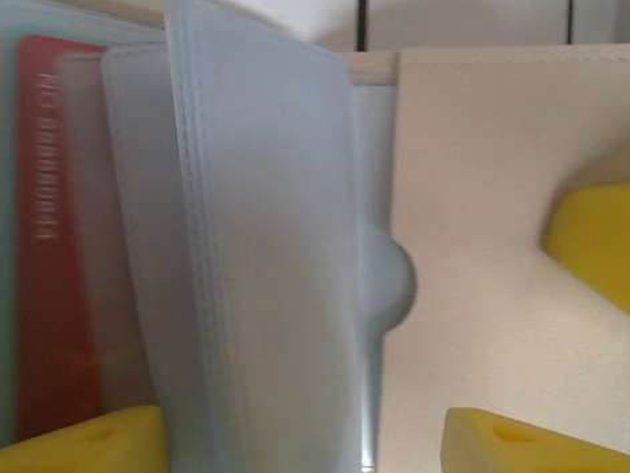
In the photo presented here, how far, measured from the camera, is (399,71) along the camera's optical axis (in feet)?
0.391

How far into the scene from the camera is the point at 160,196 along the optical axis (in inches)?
3.35

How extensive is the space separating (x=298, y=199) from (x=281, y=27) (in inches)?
1.99

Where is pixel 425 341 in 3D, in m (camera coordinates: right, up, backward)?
(0.026, -0.025, -0.128)

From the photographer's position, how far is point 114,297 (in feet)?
0.307

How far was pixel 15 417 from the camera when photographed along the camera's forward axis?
86mm

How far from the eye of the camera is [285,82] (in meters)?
0.091

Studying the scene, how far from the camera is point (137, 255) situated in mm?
88

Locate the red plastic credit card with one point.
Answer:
(58, 249)

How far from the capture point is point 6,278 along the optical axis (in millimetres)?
85

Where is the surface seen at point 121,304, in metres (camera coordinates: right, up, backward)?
(-0.035, -0.012, -0.094)

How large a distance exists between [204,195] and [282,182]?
0.064ft

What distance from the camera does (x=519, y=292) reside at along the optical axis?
0.122 meters

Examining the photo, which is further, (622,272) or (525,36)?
(525,36)

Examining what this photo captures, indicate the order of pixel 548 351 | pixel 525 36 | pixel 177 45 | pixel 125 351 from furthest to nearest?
pixel 525 36 → pixel 548 351 → pixel 125 351 → pixel 177 45

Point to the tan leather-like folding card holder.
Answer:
[501,264]

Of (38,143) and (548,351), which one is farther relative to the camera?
(548,351)

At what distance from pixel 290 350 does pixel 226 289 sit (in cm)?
2.2

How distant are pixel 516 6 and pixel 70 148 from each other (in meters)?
0.152
